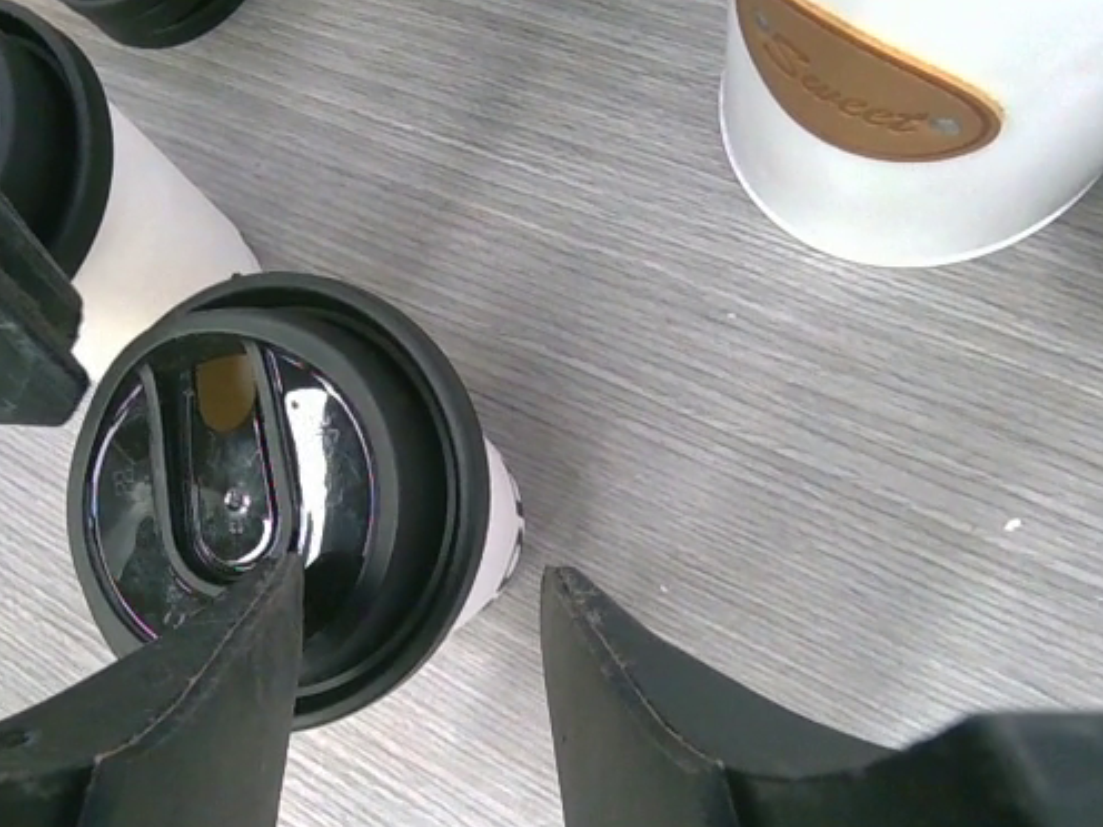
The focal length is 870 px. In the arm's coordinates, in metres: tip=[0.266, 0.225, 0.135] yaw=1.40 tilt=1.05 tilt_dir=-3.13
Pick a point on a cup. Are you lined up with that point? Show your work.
Cup: pixel (283, 416)
Where the gripper would land, going straight down: (417, 586)
Offset right in the picture ≈ -0.025 m
Offset up in the picture ≈ 0.030 m
Picture right, in the arm's axes = (cos(yaw), sin(yaw)) = (cos(1.40), sin(1.40)) = (0.170, 0.985)
Picture up, in the arm's axes = (-sin(yaw), cos(yaw)) = (-0.985, 0.170)
Move = offset right × picture right + offset up × picture up = -0.025 × (0.170, 0.985) + 0.030 × (-0.985, 0.170) = (-0.034, -0.020) m
Target = tip + move = (0.266, 0.225) + (-0.034, -0.020) = (0.232, 0.205) m
Length of the move = √((-0.034)² + (-0.020)²) = 0.039 m
Lined up (within 0.02 m)? 0.039 ≥ 0.02, so no
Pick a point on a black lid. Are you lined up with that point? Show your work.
Black lid: pixel (16, 92)
Where the gripper would land, going straight down: (417, 586)
Offset right in the picture ≈ -0.089 m
Offset up in the picture ≈ 0.105 m
Picture right, in the arm's axes = (cos(yaw), sin(yaw)) = (cos(1.40), sin(1.40)) = (0.170, 0.985)
Picture up, in the arm's axes = (-sin(yaw), cos(yaw)) = (-0.985, 0.170)
Move = offset right × picture right + offset up × picture up = -0.089 × (0.170, 0.985) + 0.105 × (-0.985, 0.170) = (-0.119, -0.070) m
Target = tip + move = (0.266, 0.225) + (-0.119, -0.070) = (0.147, 0.155) m
Length of the move = √((-0.119)² + (-0.070)²) = 0.138 m
Lined up (within 0.02 m)? 0.138 ≥ 0.02, so no
